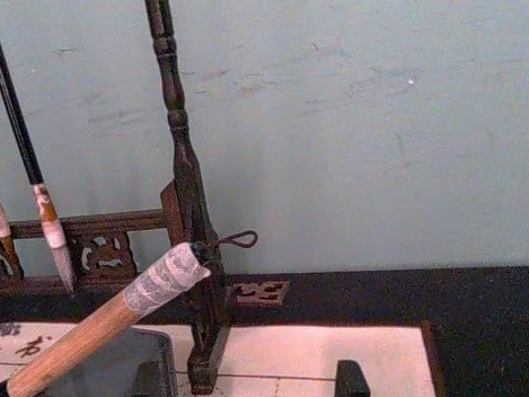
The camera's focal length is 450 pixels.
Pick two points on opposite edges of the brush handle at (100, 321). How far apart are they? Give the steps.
Actual span ≈ 1.3 cm
Endpoints: (93, 311), (113, 339)
Apparent span = √((113 − 93)² + (339 − 311)²) = 34 px
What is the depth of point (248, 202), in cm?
39.7
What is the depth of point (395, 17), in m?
0.312
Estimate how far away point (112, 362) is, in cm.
22.0
